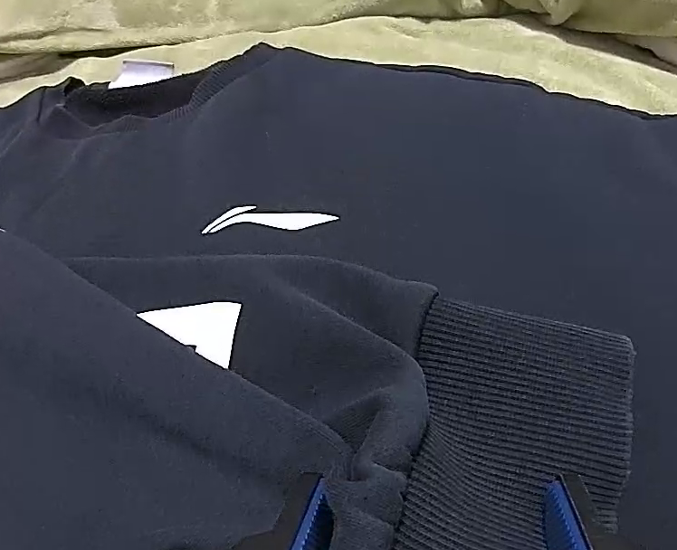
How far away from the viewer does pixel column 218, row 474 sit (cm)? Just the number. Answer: 12
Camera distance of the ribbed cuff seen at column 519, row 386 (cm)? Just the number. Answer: 13
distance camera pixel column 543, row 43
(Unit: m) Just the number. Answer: 0.36
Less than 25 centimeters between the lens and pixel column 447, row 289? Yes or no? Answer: Yes.
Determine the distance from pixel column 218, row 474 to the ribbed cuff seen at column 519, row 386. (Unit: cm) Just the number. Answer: 7
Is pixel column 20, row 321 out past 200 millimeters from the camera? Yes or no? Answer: No.
